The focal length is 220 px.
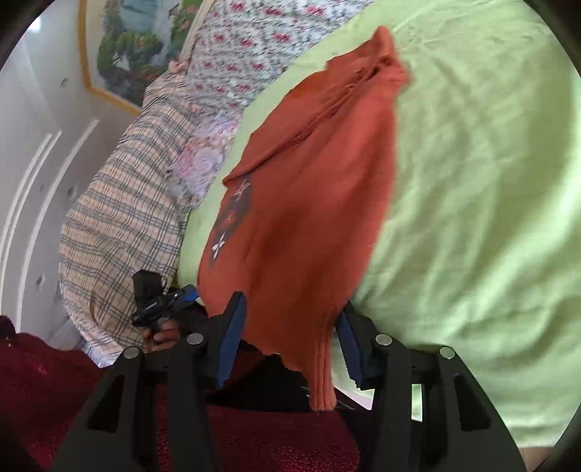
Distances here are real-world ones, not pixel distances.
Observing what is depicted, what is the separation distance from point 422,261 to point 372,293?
31 millimetres

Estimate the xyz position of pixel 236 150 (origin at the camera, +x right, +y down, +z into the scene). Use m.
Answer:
(-0.186, -0.322, 0.753)

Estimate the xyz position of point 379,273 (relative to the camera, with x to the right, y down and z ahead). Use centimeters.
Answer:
(4.7, 1.8, 10.8)

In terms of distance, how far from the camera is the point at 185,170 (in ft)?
2.796

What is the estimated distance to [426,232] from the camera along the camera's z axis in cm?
9.5

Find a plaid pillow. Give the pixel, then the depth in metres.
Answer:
[123,225], 0.686 metres

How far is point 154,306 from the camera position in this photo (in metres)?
0.364

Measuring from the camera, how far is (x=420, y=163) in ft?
0.369

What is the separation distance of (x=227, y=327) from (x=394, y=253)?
0.289 feet

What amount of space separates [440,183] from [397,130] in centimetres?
6.8

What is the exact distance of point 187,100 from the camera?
82.6cm

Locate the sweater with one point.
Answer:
(309, 203)

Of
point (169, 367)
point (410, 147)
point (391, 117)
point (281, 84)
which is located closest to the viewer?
point (169, 367)

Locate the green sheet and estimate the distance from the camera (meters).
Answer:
(472, 217), 0.076 meters

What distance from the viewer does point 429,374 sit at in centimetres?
6.3

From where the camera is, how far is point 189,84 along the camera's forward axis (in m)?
0.763

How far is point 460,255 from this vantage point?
7.6 cm

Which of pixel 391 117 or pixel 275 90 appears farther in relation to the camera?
pixel 275 90

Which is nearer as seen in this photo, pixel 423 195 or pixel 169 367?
pixel 169 367

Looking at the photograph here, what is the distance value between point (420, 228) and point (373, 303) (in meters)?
0.045
